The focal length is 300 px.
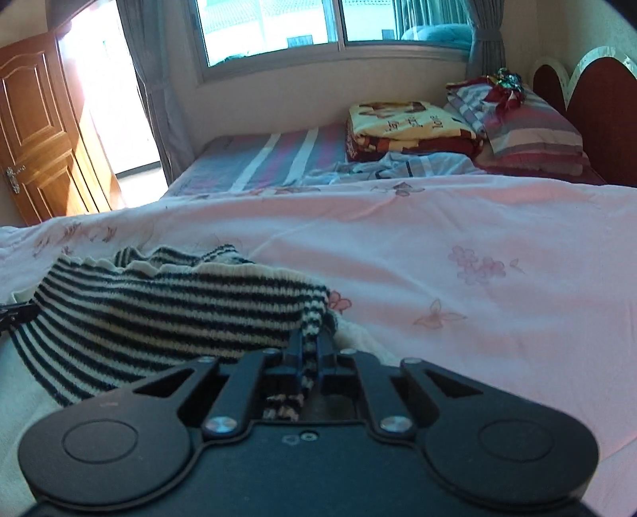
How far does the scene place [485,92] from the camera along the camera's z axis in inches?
37.22

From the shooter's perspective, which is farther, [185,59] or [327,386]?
[185,59]

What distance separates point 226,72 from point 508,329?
6.246 ft

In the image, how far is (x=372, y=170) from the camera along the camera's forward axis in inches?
31.09

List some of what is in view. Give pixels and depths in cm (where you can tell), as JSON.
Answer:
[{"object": "pink bedspread", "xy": [478, 259], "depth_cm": 19.9}, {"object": "garment", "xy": [158, 309], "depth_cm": 17.0}, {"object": "wooden door", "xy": [36, 132]}]

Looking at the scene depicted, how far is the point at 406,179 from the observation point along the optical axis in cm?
29.2

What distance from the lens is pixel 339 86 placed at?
1441 millimetres

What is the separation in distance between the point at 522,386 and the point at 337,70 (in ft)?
5.712

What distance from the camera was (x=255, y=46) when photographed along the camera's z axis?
1.439 metres

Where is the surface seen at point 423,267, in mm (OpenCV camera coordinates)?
(79, -3, 202)

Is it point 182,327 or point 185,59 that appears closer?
point 182,327

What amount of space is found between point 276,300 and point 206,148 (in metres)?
1.845

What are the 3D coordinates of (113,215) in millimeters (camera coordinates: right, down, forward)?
(-267, -75, 330)

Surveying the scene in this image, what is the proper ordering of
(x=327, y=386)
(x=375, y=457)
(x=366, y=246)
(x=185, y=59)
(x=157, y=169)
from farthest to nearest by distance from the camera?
(x=157, y=169) → (x=185, y=59) → (x=366, y=246) → (x=327, y=386) → (x=375, y=457)

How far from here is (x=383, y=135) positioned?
38.92 inches

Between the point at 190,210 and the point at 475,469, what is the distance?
0.323 meters

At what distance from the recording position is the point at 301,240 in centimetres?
23.6

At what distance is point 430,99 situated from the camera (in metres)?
1.406
